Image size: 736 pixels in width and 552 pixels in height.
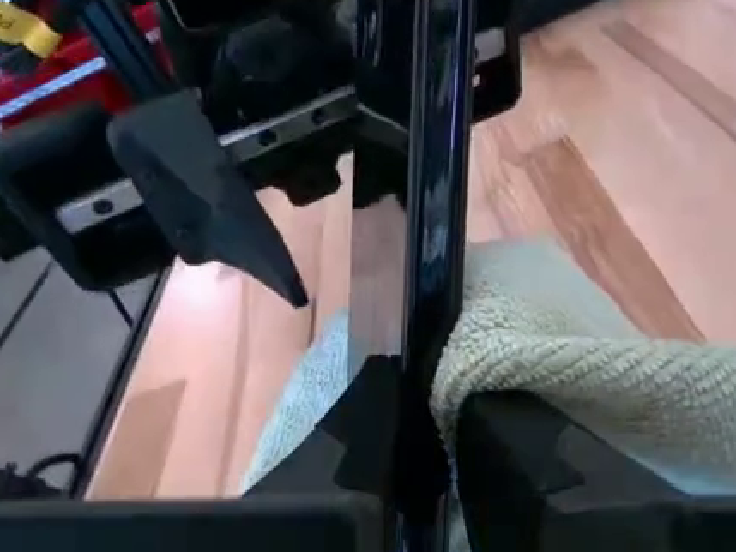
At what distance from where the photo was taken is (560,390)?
3.41 inches

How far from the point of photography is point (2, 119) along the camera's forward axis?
7.858ft

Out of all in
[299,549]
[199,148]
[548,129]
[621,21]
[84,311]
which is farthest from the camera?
[84,311]

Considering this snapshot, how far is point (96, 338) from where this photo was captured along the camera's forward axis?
2.07 metres

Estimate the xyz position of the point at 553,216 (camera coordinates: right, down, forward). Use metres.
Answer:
(0.104, -0.033, 0.310)

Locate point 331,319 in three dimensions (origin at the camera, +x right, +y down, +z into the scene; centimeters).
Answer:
(-2.1, 2.6, 32.5)

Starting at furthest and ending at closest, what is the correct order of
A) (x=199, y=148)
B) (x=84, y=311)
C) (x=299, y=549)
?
1. (x=84, y=311)
2. (x=199, y=148)
3. (x=299, y=549)

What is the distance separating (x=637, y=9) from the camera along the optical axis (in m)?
0.45

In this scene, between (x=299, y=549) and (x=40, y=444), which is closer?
(x=299, y=549)

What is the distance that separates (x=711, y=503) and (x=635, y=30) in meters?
0.48

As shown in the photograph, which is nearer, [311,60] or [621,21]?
[311,60]

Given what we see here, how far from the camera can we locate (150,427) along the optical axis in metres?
0.32

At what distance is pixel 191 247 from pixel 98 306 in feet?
7.56

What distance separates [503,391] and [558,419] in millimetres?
11

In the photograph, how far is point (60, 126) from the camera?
0.17 metres

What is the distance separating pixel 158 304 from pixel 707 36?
441mm

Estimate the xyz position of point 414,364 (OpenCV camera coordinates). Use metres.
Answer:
(0.008, 0.015, 0.093)

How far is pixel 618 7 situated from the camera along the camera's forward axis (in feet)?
1.54

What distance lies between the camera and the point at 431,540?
3.71 inches

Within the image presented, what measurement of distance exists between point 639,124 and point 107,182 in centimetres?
30.2

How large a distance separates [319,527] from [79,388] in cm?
210.9

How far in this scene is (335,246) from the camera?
38.1cm

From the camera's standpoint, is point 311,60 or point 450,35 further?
point 311,60
